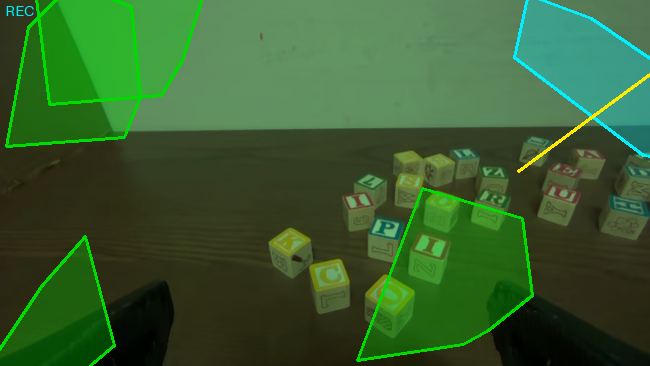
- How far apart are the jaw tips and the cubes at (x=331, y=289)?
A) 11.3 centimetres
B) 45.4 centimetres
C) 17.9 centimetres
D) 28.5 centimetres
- C) 17.9 centimetres
